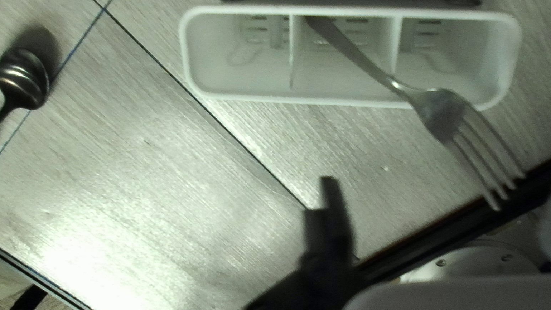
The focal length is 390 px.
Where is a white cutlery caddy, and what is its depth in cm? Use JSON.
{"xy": [256, 57], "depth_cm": 20.5}
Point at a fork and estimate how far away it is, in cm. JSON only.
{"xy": [457, 125], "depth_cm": 16.5}
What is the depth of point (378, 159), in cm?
32.2
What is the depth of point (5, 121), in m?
0.340
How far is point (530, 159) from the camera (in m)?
0.307
